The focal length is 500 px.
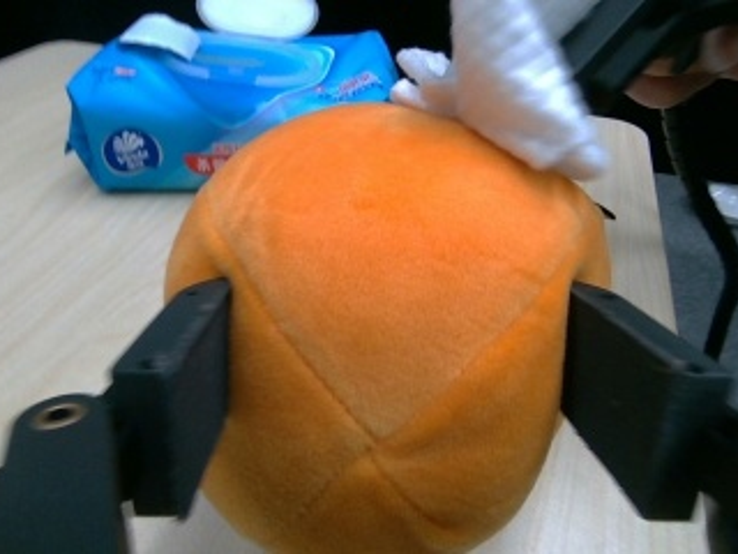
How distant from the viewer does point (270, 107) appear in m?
0.281

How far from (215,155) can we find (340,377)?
24.5 cm

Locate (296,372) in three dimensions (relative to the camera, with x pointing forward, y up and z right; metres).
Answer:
(0.080, -0.015, -0.012)

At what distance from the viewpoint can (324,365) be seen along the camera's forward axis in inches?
3.11

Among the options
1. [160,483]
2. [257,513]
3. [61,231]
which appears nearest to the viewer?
[160,483]

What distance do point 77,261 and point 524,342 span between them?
0.848 feet

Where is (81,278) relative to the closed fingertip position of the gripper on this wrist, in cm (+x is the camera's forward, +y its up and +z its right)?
(14.1, 0.7, -15.5)

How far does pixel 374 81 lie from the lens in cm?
29.4

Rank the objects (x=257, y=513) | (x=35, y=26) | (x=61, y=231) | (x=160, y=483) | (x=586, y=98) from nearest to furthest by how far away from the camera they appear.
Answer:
(x=160, y=483) < (x=257, y=513) < (x=586, y=98) < (x=61, y=231) < (x=35, y=26)

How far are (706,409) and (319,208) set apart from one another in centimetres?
6.2

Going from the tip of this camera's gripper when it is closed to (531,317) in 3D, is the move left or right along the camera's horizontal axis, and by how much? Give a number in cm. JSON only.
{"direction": "right", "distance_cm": 2.1}

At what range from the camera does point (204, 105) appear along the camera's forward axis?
0.278 meters

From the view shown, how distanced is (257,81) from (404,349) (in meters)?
0.256

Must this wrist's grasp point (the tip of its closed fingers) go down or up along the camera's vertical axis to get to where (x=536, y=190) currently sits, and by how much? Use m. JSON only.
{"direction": "up", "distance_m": 0.025}

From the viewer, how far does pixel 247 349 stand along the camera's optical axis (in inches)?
3.28

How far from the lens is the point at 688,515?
0.239 feet

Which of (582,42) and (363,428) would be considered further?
(582,42)

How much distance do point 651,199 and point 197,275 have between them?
316 millimetres

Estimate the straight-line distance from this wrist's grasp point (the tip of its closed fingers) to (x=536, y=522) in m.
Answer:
0.110

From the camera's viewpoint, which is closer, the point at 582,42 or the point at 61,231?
the point at 582,42

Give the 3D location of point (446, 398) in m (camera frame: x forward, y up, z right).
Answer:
(0.077, -0.019, 0.012)

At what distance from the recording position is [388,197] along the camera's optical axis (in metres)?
0.084

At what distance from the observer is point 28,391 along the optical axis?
0.203m

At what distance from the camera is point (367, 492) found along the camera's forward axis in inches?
3.09

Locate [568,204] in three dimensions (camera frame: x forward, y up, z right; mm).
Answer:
(106, 15, 41)

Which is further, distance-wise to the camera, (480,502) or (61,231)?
(61,231)
